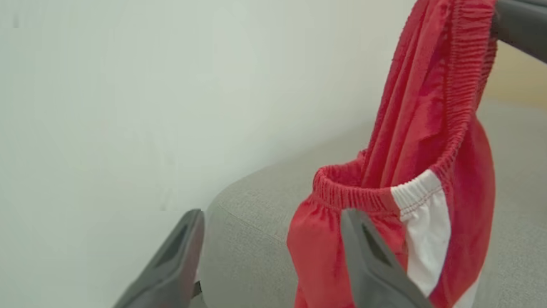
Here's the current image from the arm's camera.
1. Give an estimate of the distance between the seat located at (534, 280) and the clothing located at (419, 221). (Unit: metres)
0.308 m
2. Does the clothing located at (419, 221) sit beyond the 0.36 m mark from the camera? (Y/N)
N
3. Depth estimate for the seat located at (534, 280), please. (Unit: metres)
0.372 m
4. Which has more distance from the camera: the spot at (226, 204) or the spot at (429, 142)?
the spot at (226, 204)
